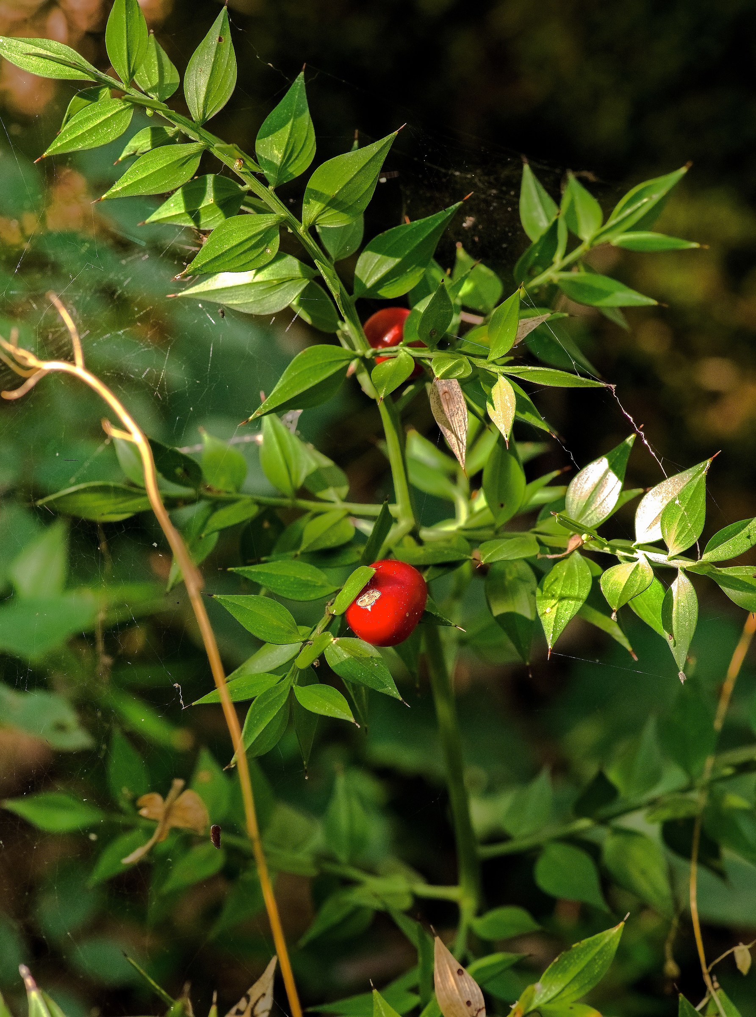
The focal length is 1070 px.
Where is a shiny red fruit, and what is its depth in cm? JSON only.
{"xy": [388, 604], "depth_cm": 13.8}
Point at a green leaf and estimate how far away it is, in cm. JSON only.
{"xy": [258, 289], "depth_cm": 14.2}
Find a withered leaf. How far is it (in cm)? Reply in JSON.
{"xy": [450, 414], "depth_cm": 13.2}
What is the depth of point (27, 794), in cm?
18.3
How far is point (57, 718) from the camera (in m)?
0.180
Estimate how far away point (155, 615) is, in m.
0.183
